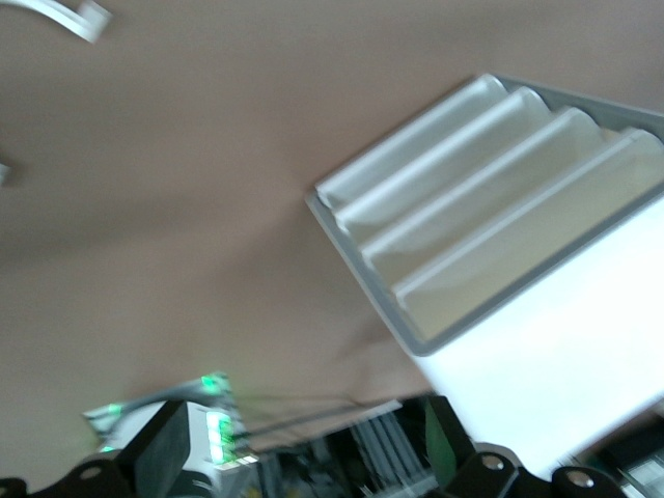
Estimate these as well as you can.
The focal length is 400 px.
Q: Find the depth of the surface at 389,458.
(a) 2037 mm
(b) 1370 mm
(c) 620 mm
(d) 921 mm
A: (b) 1370 mm
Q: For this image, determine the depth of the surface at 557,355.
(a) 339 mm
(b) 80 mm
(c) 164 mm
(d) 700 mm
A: (a) 339 mm
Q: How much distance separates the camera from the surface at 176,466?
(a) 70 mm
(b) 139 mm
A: (b) 139 mm
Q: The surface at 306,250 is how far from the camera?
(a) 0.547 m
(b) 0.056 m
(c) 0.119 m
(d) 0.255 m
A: (a) 0.547 m
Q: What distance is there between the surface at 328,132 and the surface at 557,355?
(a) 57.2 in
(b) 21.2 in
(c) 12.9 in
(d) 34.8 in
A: (c) 12.9 in
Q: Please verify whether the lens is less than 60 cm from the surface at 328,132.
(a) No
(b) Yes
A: (b) Yes
